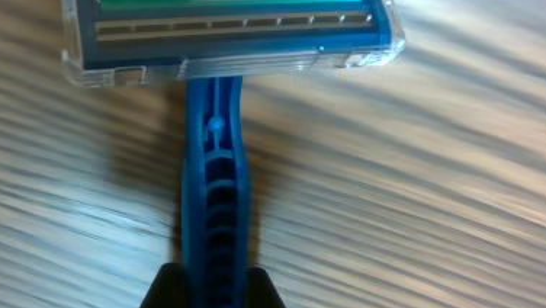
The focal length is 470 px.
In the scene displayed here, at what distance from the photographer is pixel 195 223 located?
0.08 metres

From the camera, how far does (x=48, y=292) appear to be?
10.4cm

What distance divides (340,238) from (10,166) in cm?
6.9

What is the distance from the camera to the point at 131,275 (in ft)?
0.34

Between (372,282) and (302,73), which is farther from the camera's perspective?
(372,282)

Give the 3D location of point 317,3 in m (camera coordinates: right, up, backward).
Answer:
(0.007, 0.023, -0.072)

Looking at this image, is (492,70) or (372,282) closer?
(492,70)

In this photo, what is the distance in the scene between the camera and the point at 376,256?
0.349ft

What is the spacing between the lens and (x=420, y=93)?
8.9 cm

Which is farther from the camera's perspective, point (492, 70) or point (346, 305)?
point (346, 305)

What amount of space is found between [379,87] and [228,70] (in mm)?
31

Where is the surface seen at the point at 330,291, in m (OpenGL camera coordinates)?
(0.012, -0.031, -0.110)

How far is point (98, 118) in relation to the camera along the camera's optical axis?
86mm

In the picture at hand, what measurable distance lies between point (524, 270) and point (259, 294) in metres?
0.07

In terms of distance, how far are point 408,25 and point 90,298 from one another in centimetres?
8.8

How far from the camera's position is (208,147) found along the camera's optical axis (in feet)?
0.26

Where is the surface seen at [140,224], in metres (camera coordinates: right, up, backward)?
(-0.028, -0.015, -0.098)

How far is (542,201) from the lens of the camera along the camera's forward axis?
4.07 inches

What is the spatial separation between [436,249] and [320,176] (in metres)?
0.03

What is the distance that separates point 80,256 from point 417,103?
76 millimetres

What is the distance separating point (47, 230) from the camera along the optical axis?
9.6cm
